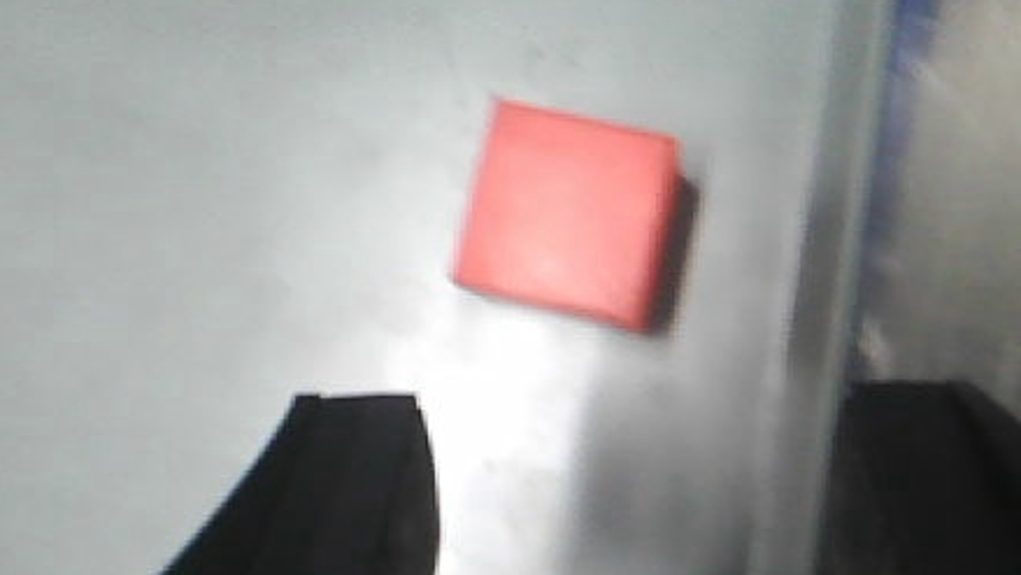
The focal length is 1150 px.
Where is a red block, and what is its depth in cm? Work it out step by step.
Pixel: (577, 194)
Opposite edges: (474, 193), (667, 236)
Span in the image = √((667 − 474)² + (236 − 193)²) = 198 px
Physical span ≈ 3.6 cm
Distance from the camera = focal length × physical span / span in the image = 1150 × 3.6 / 198 = 20.9 cm
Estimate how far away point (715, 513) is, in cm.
22.7
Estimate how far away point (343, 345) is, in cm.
24.1
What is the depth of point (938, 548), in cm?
8.9
